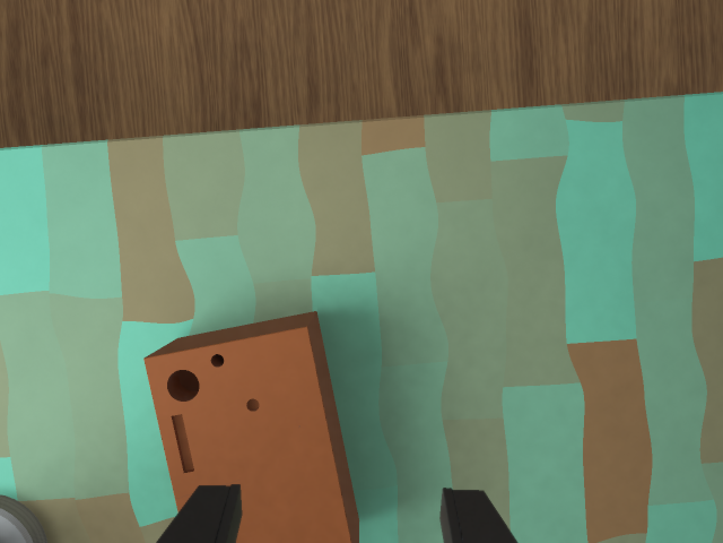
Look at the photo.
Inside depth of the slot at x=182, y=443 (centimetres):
0.5
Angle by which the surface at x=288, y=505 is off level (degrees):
0
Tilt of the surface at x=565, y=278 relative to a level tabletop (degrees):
0
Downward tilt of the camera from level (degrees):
86
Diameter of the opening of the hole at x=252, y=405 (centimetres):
0.8
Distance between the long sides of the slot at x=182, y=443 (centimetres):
0.7
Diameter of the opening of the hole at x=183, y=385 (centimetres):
2.1
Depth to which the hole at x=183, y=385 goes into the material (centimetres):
2.6
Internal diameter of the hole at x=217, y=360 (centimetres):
0.8
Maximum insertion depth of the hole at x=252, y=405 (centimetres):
0.5
